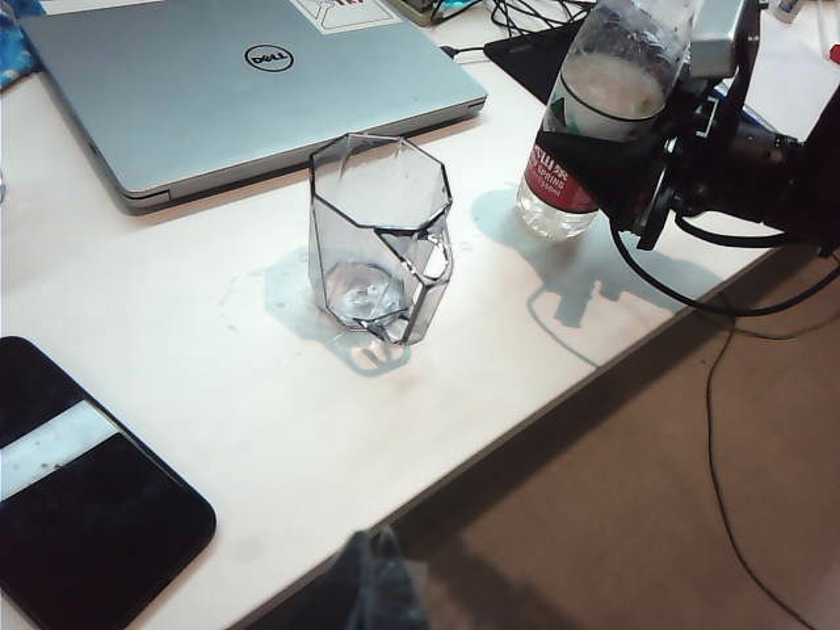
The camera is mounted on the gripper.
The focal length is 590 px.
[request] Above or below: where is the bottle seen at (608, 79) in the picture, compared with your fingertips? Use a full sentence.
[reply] In the picture, the bottle seen at (608, 79) is above the fingertips.
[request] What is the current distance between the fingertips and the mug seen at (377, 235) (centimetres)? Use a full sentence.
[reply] Right now, the mug seen at (377, 235) is 22.3 centimeters from the gripper tips.
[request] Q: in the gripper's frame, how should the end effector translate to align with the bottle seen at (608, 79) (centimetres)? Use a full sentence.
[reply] The alignment correction needed for the bottle seen at (608, 79) in the tool frame is 11.3 centimeters right and 2.9 centimeters up.
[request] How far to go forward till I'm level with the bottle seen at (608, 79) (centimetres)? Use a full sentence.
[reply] Ignoring sideways offset, the bottle seen at (608, 79) is ahead of the fingertips along the approach axis by 32.3 centimeters.
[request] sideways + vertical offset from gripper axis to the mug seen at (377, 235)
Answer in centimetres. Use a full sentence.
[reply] It's 2.0 centimeters left and 3.1 centimeters down in the gripper's frame.
